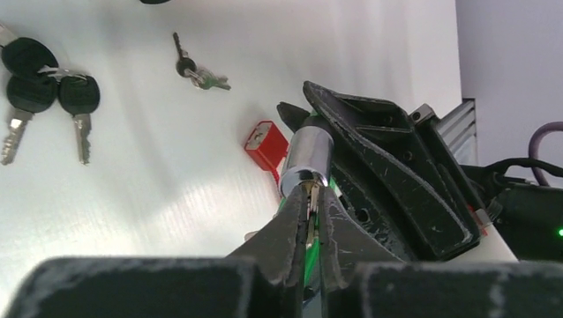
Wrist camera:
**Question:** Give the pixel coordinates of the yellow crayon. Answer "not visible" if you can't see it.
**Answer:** not visible

